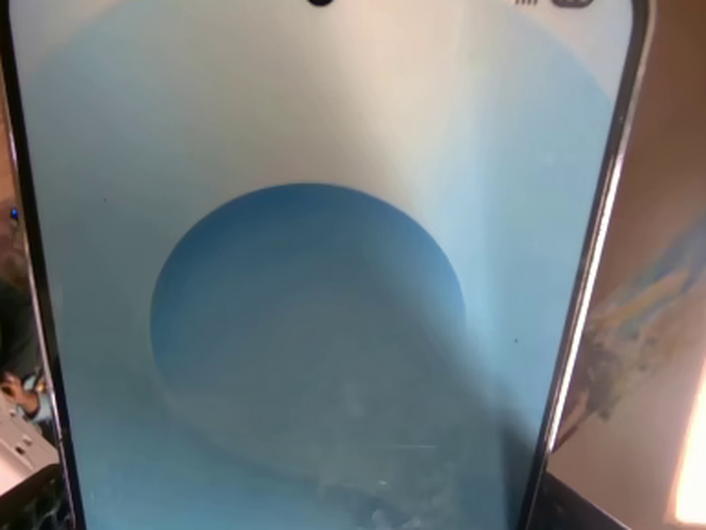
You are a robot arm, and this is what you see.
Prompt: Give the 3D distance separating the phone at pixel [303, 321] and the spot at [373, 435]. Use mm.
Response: ~20 mm

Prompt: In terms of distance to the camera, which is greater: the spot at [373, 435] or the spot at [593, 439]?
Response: The spot at [593, 439]

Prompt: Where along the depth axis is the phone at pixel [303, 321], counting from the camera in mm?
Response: ~77 mm

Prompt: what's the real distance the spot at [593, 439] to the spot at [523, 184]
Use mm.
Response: ~2922 mm

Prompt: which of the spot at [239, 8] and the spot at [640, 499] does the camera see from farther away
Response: The spot at [640, 499]

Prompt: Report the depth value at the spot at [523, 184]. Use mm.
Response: ~72 mm

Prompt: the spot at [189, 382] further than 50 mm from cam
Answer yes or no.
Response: Yes

